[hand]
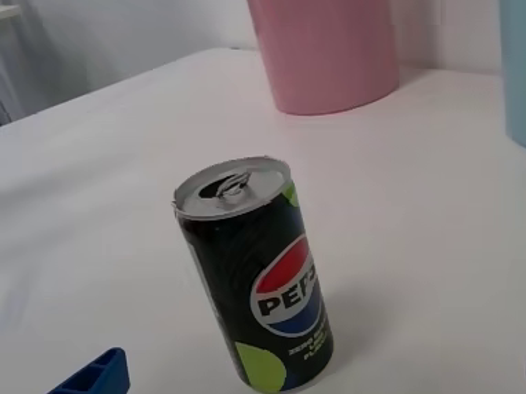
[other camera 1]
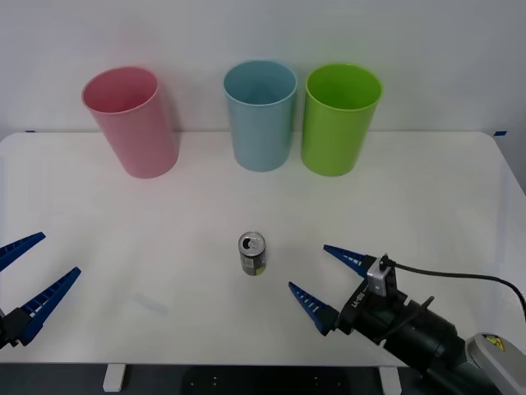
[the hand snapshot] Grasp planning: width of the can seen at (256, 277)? 49 mm
